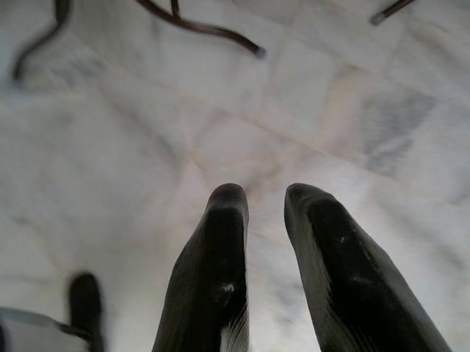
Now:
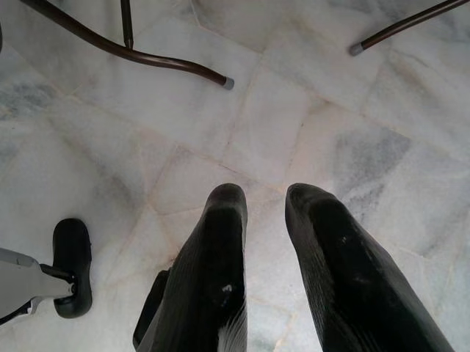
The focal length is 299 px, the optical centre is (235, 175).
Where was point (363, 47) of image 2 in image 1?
[385, 15]
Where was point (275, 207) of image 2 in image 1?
[308, 160]
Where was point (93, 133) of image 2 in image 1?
[140, 99]
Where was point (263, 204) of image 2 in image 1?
[297, 159]
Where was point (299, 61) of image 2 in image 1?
[324, 31]
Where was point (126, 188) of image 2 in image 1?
[171, 146]
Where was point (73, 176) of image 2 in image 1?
[123, 137]
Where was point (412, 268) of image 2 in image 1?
[443, 217]
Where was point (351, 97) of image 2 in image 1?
[375, 62]
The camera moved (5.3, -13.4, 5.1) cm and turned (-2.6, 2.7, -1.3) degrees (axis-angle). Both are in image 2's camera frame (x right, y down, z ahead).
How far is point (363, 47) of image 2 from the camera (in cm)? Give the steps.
Match in image 1: (385, 15)
Lens distortion: small
Corrected for the turn = (385, 15) rotated by (2.6, -2.7, 1.3) degrees = (375, 4)
Parallax in y = 4 − 47 = -43 px
Pixels from centre = 4 − 175 = -171 px
Depth = (focal length × move down − pixels from centre × move ahead) ÷ parallax = (299 × (-13.4) − (-171) × 5.1) ÷ (-43) = (-4006.6 − (-872.1)) ÷ (-43) = -3134.5 ÷ (-43) = 72.9 cm
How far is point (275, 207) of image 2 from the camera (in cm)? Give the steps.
Match in image 1: (308, 160)
Lens distortion: small
Corrected for the turn = (308, 160) rotated by (2.6, -2.7, 1.3) degrees = (294, 148)
Parallax in y = 148 − 207 = -59 px
Pixels from centre = 148 − 175 = -27 px
Depth = (focal length × move down − pixels from centre × move ahead) ÷ parallax = (299 × (-13.4) − (-27) × 5.1) ÷ (-59) = (-4006.6 − (-137.7)) ÷ (-59) = -3868.9 ÷ (-59) = 65.6 cm
